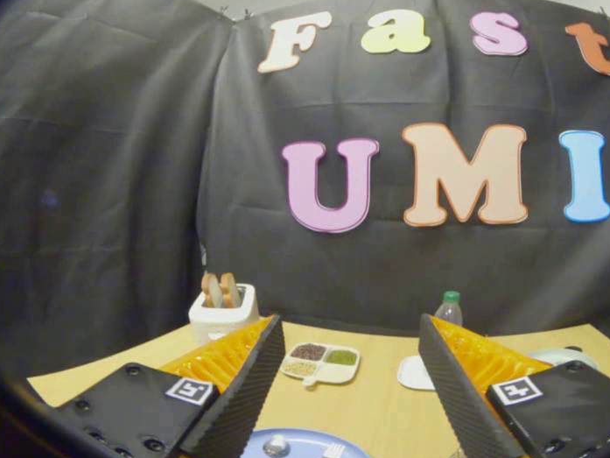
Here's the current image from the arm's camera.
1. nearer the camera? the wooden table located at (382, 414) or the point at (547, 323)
The wooden table located at (382, 414).
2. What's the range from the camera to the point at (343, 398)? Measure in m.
It's about 0.442 m away.
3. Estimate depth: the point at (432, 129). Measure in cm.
Estimated at 68.3 cm.
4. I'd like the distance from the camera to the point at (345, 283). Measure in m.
Close to 0.821 m.
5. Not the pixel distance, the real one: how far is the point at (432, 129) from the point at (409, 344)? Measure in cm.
My estimate is 65.9 cm.
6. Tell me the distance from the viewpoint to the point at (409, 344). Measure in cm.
Its depth is about 62.3 cm.
